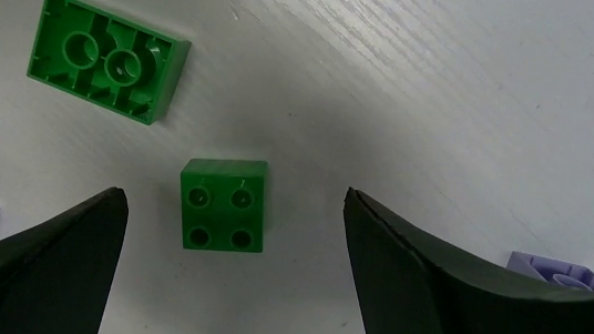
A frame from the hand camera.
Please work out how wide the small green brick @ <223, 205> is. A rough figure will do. Maybe 31 millimeters.
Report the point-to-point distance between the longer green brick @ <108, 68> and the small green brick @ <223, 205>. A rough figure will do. 64 millimeters or so.
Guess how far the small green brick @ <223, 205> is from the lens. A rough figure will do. It's roughly 163 millimeters from the lens.
